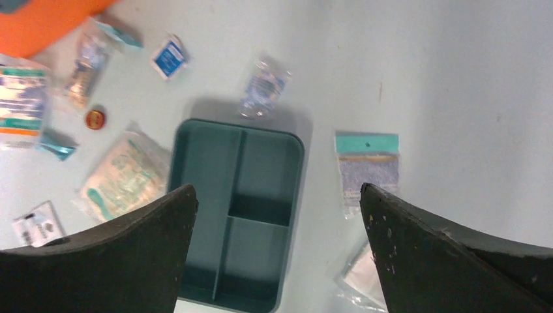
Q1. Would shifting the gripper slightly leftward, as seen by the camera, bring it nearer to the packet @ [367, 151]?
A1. No

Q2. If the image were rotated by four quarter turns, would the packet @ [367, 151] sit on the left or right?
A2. Right

